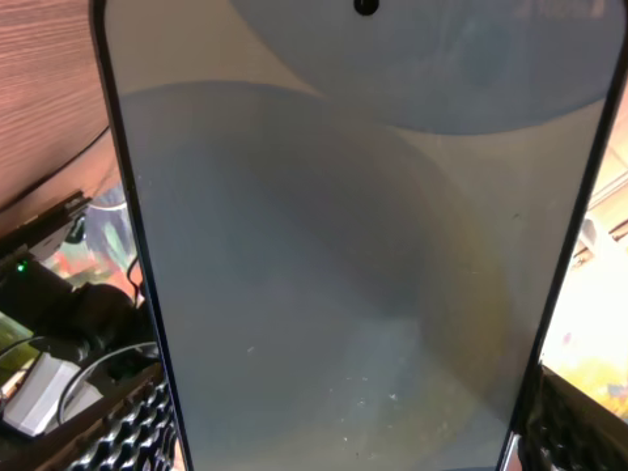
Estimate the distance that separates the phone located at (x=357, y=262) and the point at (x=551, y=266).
About 0.033 metres apart.
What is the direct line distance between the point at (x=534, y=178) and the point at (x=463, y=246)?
It's about 0.015 metres.
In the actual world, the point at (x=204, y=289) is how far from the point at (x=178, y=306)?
Close to 0.006 metres.
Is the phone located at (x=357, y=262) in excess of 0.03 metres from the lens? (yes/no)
yes
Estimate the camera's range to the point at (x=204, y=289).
Close to 0.076 metres.
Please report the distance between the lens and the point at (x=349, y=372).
That's 0.082 metres.
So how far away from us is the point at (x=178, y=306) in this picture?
Approximately 0.078 metres.
